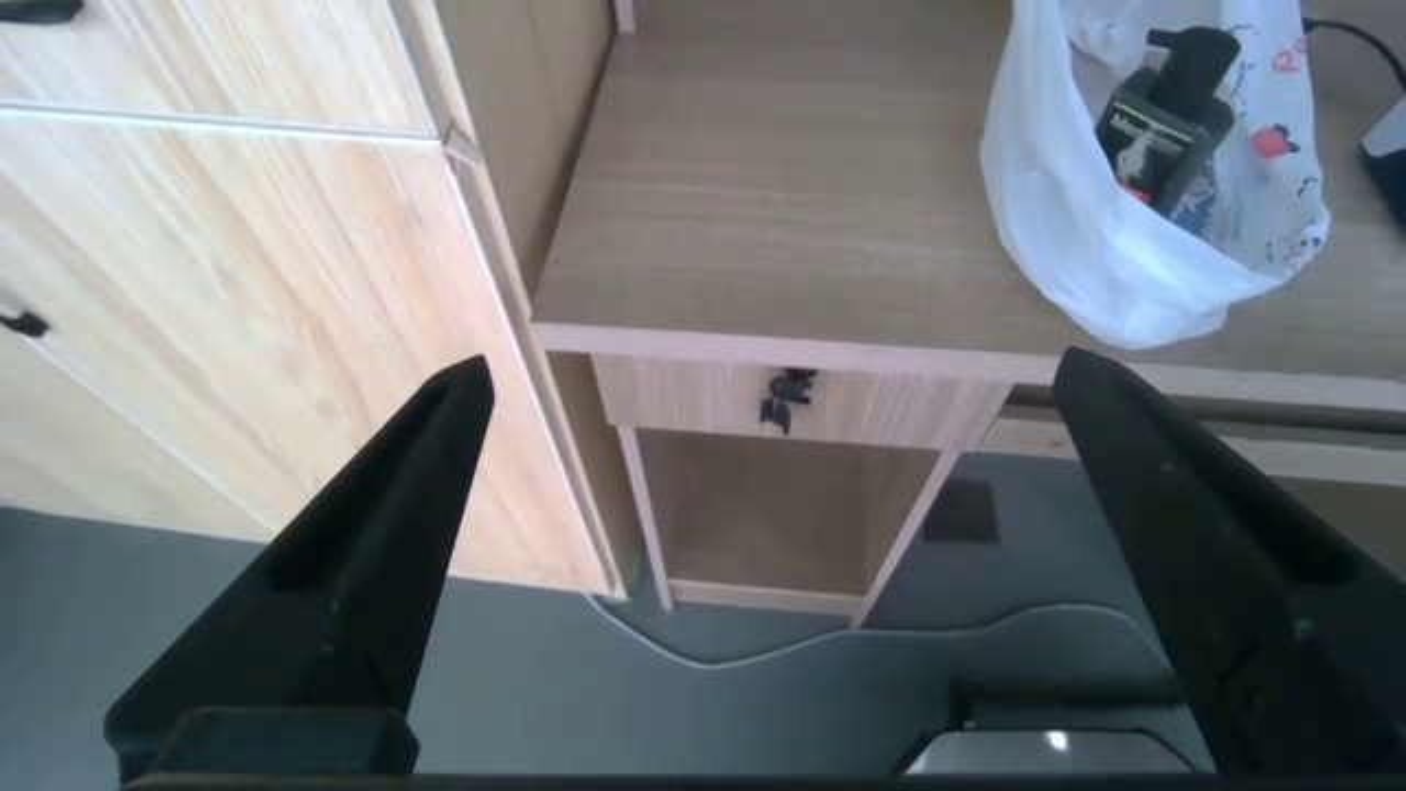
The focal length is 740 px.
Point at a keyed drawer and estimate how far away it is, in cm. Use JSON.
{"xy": [890, 409], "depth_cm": 51.5}
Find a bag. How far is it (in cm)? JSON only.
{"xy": [1145, 273], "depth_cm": 37.2}
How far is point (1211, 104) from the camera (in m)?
0.398
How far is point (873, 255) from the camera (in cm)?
47.3
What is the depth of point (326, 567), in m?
0.088
